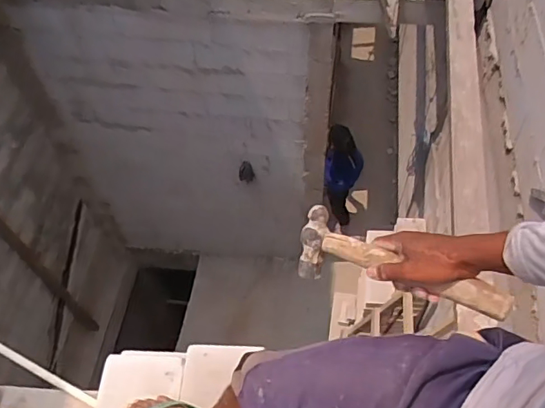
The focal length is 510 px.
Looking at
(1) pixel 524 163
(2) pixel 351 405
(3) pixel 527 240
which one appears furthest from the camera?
(1) pixel 524 163

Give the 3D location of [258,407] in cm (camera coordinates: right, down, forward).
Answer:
(-1.9, 29.2, 71.3)

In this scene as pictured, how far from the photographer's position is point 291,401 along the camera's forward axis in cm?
67.0

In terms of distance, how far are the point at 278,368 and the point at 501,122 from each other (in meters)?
2.063

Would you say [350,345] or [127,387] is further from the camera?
[127,387]

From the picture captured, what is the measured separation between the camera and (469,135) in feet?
6.315

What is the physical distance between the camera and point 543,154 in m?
1.801

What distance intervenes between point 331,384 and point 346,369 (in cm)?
2.7

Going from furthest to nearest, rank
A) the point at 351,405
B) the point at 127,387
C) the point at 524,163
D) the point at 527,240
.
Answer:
the point at 524,163 > the point at 127,387 > the point at 351,405 > the point at 527,240

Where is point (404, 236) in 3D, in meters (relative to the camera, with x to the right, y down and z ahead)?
(0.171, 0.042, 0.644)

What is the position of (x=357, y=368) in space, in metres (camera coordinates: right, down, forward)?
(0.109, 0.209, 0.631)

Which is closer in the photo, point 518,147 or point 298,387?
point 298,387

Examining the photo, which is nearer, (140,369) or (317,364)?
(317,364)

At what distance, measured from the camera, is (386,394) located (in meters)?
0.593

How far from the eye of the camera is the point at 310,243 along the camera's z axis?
0.725 meters

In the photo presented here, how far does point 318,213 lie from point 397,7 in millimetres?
2333

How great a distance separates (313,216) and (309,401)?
24.9cm

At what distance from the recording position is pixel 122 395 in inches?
46.89

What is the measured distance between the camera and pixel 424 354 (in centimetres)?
58.4

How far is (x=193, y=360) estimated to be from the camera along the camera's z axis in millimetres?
1231

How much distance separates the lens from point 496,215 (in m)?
2.129

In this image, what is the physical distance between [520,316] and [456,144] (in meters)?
1.130

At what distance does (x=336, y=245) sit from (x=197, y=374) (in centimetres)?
68.8
